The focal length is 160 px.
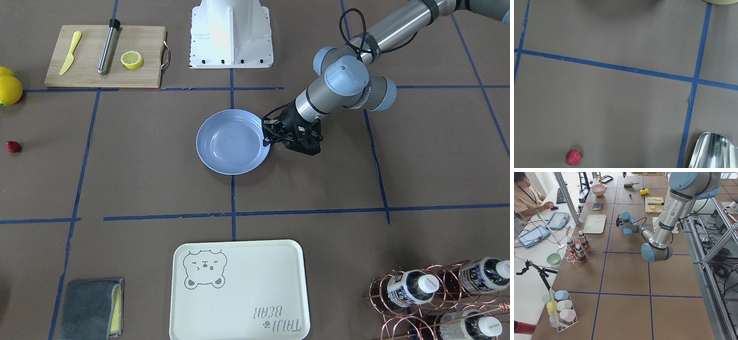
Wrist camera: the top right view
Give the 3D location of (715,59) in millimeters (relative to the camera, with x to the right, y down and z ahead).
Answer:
(176, -47, 319)

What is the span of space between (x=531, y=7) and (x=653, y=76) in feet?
1.068

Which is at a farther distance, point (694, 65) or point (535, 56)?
point (535, 56)

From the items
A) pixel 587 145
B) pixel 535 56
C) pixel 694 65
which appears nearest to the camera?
pixel 694 65

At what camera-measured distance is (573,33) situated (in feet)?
1.189

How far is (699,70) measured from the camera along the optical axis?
0.323m

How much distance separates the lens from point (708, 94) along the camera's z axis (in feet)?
1.046

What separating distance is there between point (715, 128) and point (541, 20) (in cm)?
44.0

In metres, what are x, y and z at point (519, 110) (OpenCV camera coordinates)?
(-0.249, 0.063, 0.374)

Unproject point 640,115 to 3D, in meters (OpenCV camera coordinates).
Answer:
(0.028, 0.067, 0.336)

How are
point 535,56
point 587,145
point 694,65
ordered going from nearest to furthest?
1. point 694,65
2. point 587,145
3. point 535,56

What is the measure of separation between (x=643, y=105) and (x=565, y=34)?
0.236 metres

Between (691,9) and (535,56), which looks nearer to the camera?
(691,9)

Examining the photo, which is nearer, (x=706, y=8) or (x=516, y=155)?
(x=706, y=8)

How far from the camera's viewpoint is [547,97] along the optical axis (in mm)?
366

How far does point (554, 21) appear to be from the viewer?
37.0 centimetres

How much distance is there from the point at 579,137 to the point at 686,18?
1.102 ft

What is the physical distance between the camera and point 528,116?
0.370 m

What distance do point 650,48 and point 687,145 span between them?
20.8 centimetres

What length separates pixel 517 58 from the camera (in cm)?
37.9

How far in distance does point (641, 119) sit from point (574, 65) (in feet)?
0.612

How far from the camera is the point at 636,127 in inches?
13.22

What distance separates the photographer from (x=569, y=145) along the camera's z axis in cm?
35.5
